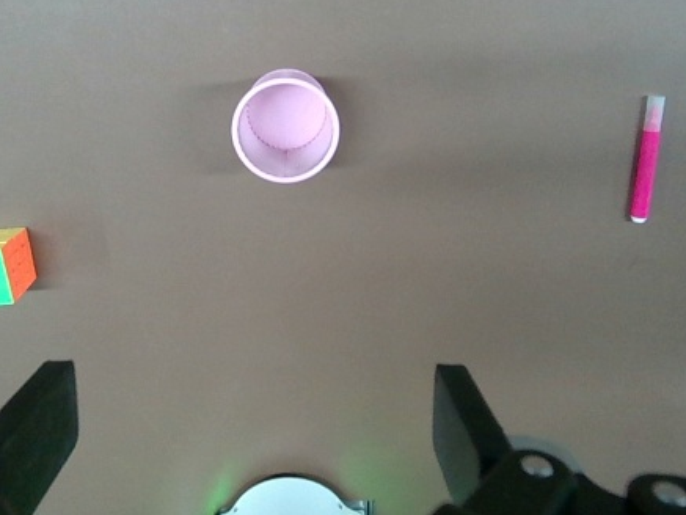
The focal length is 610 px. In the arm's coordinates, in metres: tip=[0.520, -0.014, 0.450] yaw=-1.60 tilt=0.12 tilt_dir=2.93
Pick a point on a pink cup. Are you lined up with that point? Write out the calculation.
Pink cup: at (286, 127)
Spot straight below the gripper: (292, 144)
Gap right in the picture ~ -0.005 m
Gap up in the picture ~ 0.016 m
Picture right, in the arm's axes = (cos(yaw), sin(yaw)) = (cos(-1.60), sin(-1.60)) = (-0.029, -1.000)
Picture up, in the arm's axes = (-sin(yaw), cos(yaw)) = (1.000, -0.029)
Move = gap right * picture right + gap up * picture up = -0.005 * (-0.029, -1.000) + 0.016 * (1.000, -0.029) = (0.016, 0.005) m
Target = tip + move = (0.520, -0.014) + (0.016, 0.005) = (0.536, -0.009) m
Distance to move = sqrt(0.016**2 + 0.005**2) = 0.017 m
Lined up (within 0.02 m)? 0.017 < 0.02, so yes
